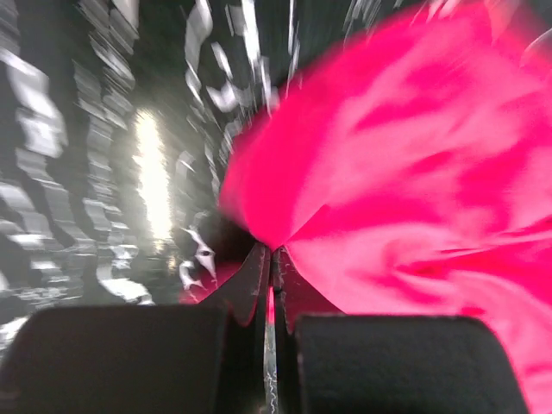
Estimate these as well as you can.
What is the distance between the camera and the point at 516,249 in centimetres? -> 25.2
What distance separates the point at 18,84 from the camera in centimetres? -> 18.4
What's the depth to the point at 272,89 in centimetres? -> 20.3
Between the point at 278,193 and the point at 191,130, how far is it in centimetres? -> 6.5
What's the distance to the point at 491,86 from the camera position in centimetres? -> 21.4
Next, the distance between the point at 18,84 and the point at 516,249. Give it in centimetres. -> 34.6
